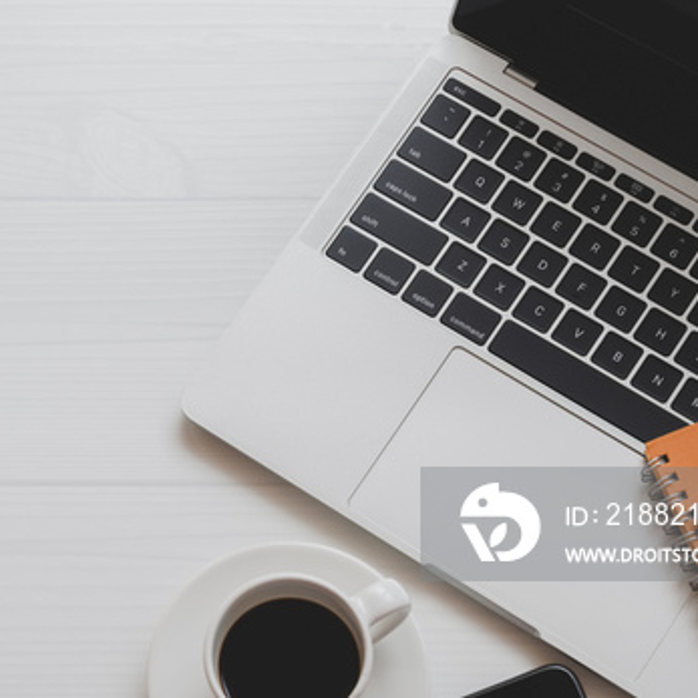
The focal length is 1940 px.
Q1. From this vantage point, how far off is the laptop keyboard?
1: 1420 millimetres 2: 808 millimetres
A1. 2

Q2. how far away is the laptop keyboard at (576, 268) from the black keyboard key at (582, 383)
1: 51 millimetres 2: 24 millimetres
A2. 1

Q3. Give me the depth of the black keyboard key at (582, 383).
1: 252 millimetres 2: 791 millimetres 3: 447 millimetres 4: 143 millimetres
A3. 2

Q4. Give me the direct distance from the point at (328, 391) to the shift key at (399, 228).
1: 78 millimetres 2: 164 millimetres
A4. 1

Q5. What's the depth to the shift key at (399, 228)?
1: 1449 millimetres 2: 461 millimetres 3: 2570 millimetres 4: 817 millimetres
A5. 4

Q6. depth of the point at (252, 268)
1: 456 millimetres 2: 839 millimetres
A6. 2

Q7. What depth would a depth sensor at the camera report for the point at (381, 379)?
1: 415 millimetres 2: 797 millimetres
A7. 2

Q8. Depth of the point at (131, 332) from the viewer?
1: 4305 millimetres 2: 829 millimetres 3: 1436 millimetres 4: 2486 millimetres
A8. 2

